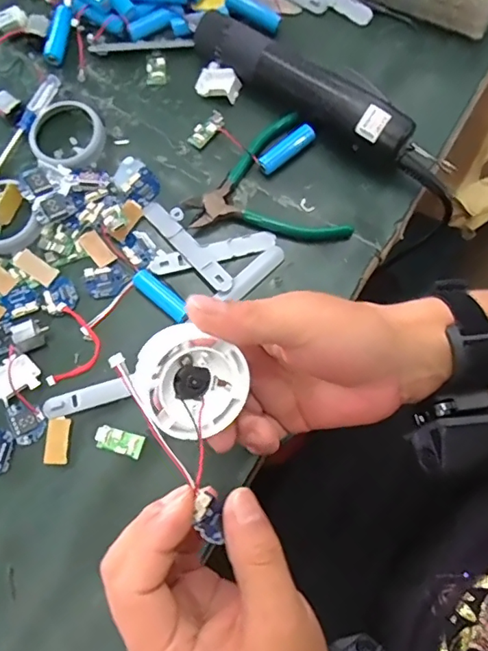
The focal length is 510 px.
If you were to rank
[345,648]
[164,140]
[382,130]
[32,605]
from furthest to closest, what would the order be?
[164,140] > [382,130] > [32,605] > [345,648]

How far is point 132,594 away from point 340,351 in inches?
5.74

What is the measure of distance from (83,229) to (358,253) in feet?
0.691

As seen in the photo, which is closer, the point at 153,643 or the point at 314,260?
the point at 153,643

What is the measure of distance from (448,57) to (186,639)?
0.468m

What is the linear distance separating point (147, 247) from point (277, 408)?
160mm

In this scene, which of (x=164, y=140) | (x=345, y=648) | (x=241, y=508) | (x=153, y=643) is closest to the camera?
(x=153, y=643)

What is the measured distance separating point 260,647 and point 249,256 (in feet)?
0.821

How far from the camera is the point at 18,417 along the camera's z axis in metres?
0.352

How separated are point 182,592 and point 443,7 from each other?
18.09 inches

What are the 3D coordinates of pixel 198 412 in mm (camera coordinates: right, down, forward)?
(-23, 44, 256)

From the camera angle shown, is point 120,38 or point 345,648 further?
point 120,38

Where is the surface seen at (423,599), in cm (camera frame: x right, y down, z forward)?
(12.5, 19.1, 35.3)

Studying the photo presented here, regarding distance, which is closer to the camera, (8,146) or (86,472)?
(86,472)

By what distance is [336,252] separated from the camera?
1.263ft

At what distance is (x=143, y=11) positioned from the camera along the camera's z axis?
0.422m

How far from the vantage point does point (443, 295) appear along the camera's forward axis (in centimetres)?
29.2

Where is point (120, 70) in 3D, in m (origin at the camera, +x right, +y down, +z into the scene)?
(-0.103, -0.214, 0.425)

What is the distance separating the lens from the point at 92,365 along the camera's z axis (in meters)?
0.365

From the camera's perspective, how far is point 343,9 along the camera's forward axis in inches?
17.03

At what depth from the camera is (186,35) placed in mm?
421

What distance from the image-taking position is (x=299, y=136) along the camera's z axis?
397 millimetres

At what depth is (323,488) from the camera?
0.480 metres
